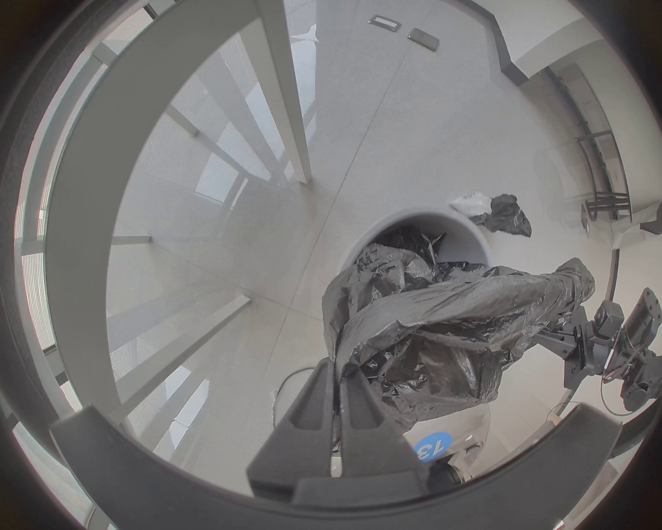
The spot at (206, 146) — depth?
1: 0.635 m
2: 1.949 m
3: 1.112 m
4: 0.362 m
4
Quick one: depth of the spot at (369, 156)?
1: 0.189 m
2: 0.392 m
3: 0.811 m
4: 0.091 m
2
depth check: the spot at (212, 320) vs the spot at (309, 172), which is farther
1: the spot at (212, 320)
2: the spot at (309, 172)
2
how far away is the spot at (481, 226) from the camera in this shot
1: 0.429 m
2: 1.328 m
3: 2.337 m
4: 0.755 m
1
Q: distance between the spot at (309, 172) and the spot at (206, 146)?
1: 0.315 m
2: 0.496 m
1
